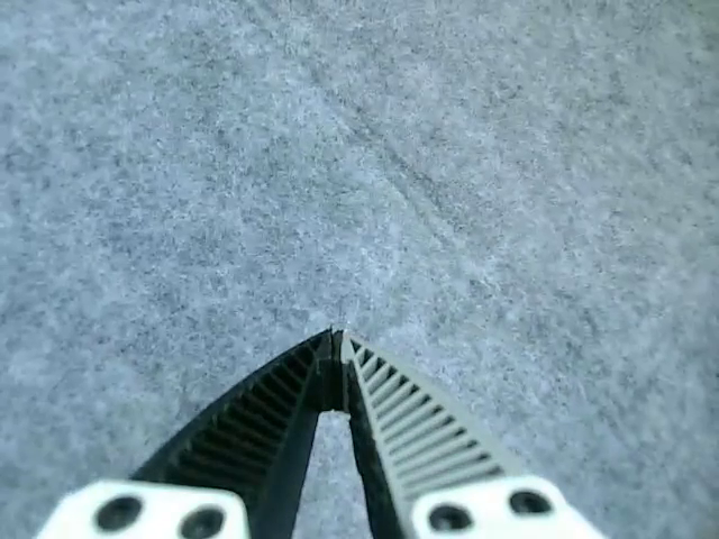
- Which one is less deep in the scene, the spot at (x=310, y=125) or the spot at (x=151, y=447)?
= spot at (x=151, y=447)
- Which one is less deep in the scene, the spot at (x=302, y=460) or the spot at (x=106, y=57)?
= spot at (x=302, y=460)
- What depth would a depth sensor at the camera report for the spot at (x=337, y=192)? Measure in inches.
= 6
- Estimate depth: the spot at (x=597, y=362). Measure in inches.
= 6
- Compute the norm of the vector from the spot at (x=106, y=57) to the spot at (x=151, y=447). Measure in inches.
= 4
